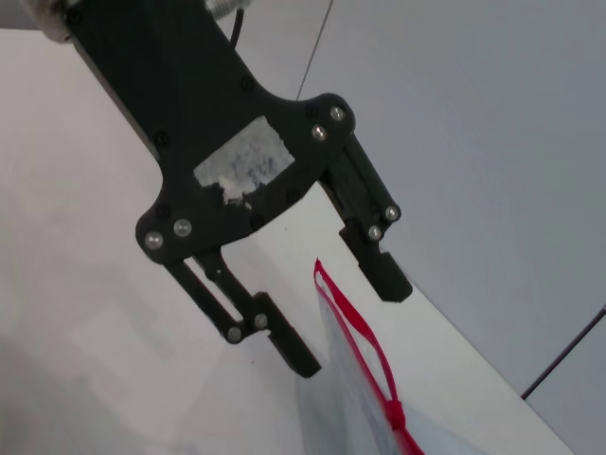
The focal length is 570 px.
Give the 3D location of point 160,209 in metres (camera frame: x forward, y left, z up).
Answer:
(0.185, 0.048, 0.006)

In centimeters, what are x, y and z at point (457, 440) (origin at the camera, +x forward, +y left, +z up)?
(46.8, -12.0, -17.1)

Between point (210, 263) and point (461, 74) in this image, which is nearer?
point (210, 263)

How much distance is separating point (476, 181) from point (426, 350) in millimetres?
164

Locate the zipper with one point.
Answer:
[395, 414]

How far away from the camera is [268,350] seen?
0.45 m

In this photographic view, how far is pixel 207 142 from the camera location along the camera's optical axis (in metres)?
0.18

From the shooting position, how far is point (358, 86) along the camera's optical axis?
0.62 m

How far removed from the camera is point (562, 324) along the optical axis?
50.5 centimetres

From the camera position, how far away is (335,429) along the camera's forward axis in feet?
1.37

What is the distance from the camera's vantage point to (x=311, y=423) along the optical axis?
414mm

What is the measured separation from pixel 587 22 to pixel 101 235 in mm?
415

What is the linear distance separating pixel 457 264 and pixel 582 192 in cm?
14.5

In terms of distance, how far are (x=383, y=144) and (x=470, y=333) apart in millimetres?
215

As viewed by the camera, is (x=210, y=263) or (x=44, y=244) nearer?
(x=210, y=263)

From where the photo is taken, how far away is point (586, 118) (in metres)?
0.45

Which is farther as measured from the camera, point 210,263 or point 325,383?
point 325,383

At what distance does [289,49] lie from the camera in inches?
26.95
